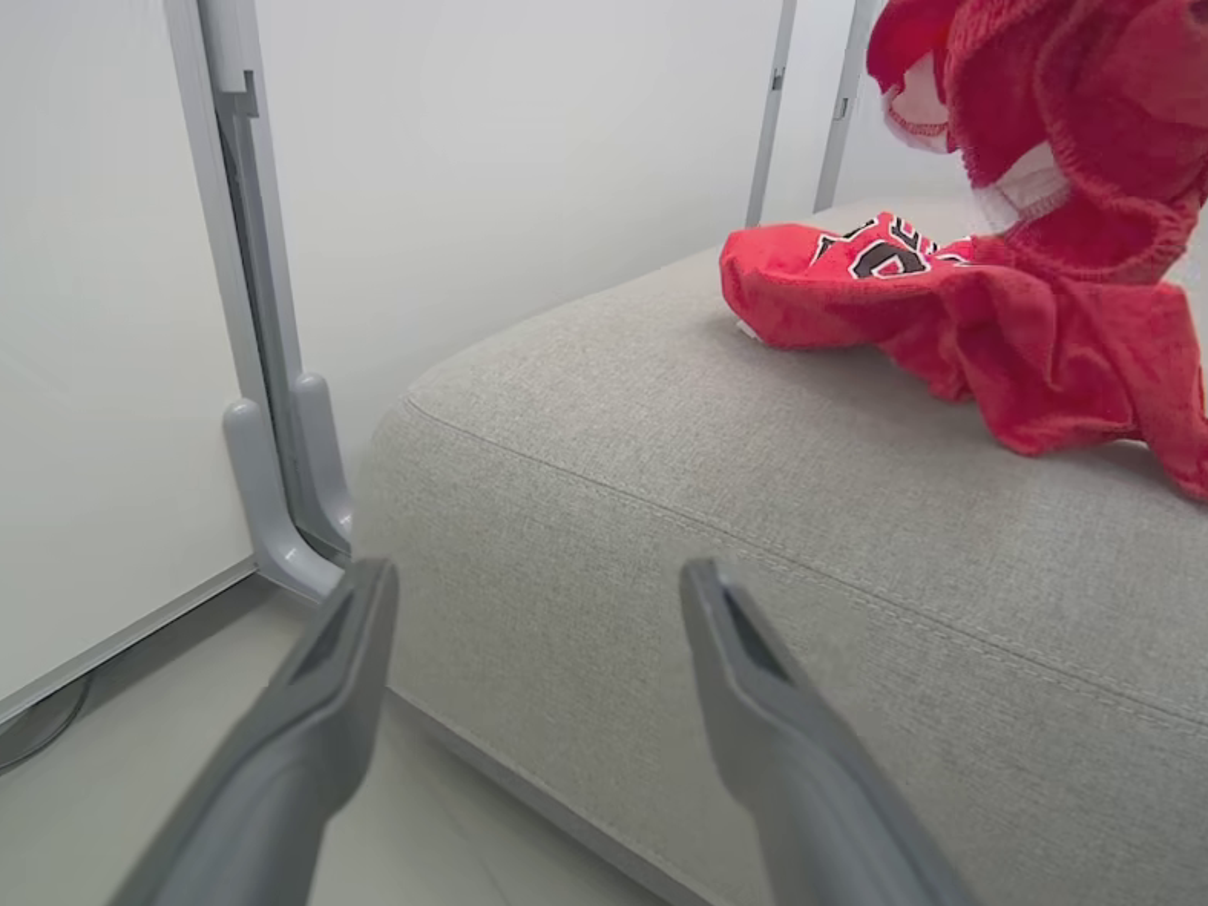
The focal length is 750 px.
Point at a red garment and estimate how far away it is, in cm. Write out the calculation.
Position in the image: (1070, 354)
Endpoints: (721, 266), (1201, 399)
Apparent size = √((1201 - 721)² + (399 - 266)²) = 498 px
True size ≈ 25.4 cm
Depth = focal length · true size / apparent size = 750 · 25.4 / 498 = 38.3 cm
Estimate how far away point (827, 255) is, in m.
0.456
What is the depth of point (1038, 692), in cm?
28.5
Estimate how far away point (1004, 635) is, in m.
0.296
